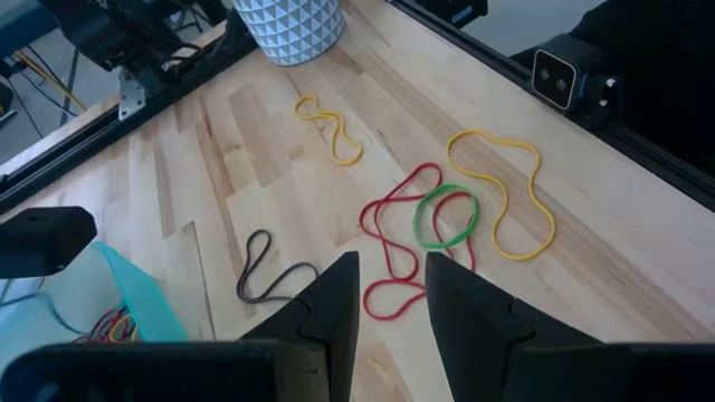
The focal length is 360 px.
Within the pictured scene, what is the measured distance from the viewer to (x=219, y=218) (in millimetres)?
398

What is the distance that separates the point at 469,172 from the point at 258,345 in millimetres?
299

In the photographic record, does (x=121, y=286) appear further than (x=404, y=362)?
Yes

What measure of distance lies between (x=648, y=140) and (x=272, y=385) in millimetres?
337

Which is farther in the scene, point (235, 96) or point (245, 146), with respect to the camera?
point (235, 96)

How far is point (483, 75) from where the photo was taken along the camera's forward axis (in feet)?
1.22

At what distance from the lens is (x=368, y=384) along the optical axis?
0.25 metres

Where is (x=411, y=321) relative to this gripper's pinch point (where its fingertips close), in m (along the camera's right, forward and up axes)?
(0.027, 0.155, -0.066)

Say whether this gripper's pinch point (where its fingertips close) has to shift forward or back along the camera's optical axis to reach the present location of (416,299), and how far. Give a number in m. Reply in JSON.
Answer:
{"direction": "forward", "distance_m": 0.162}

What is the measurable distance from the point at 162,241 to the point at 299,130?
204 millimetres

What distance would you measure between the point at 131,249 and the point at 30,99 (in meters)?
3.90

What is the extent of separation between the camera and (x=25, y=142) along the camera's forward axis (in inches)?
105.48

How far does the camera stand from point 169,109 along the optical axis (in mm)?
580

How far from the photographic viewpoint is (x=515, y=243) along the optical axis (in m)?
0.27

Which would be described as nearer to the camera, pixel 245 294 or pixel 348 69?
pixel 245 294

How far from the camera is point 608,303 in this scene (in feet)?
0.74

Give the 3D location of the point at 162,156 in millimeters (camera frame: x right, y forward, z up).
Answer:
(-281, 509, 67)

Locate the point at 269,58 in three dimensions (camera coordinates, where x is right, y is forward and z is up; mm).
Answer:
(-139, 552, 223)

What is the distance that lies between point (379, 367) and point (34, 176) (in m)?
0.66

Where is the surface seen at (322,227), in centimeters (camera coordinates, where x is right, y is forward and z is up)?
(-3.6, 34.0, -2.1)

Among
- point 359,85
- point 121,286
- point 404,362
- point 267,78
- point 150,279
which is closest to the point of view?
point 404,362

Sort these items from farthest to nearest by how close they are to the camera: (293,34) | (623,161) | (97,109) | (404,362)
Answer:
(97,109)
(293,34)
(623,161)
(404,362)

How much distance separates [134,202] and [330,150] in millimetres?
283

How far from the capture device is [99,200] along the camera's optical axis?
1.667ft

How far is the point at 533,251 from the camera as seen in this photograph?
26.0cm

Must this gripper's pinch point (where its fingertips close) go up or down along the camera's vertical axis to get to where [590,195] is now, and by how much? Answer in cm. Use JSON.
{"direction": "up", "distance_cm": 2.5}

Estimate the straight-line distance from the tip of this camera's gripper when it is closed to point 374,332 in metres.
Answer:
0.18
